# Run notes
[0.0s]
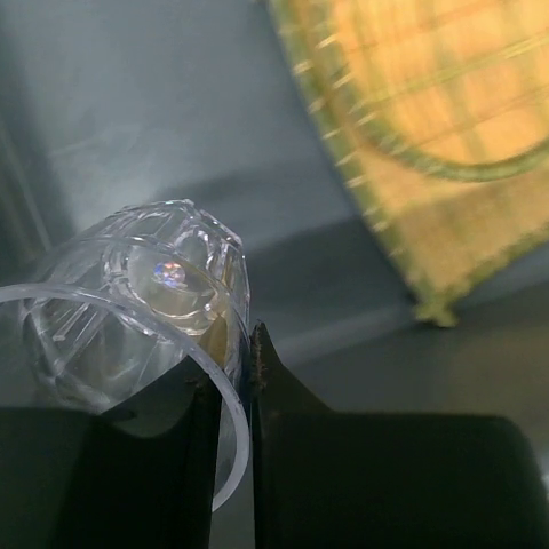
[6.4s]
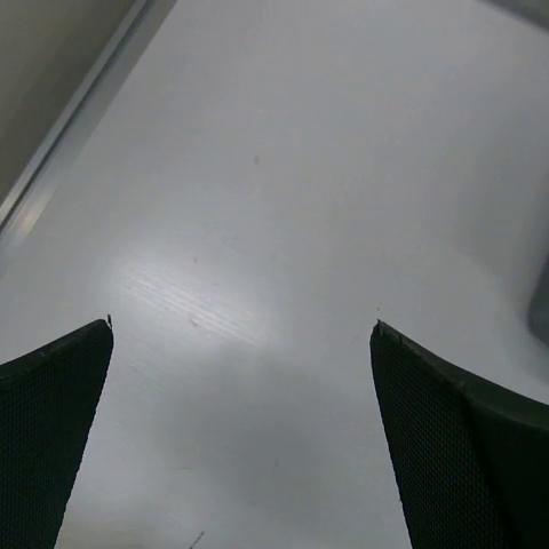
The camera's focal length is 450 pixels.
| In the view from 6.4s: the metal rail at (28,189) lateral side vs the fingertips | Left. |
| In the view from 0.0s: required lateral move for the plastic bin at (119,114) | Left. |
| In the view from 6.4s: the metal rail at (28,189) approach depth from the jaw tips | 26 cm. |
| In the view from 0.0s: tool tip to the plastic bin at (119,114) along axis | 15 cm. |
